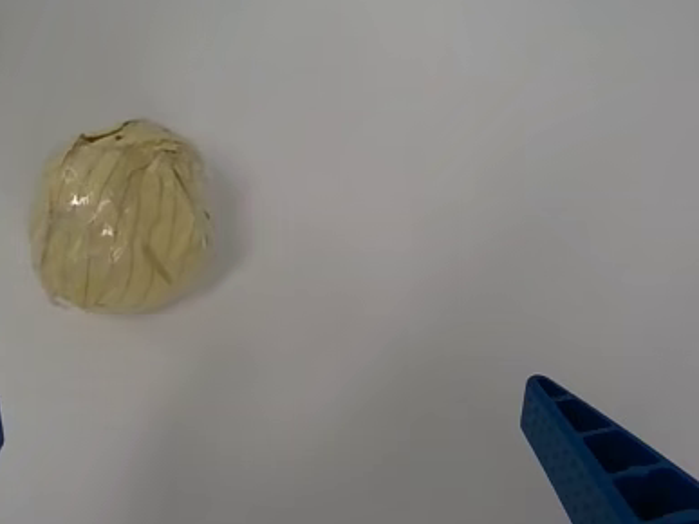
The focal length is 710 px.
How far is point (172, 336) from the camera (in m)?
0.271
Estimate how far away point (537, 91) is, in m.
0.326
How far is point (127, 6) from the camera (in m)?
0.304
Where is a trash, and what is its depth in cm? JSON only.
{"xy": [125, 219], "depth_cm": 21.9}
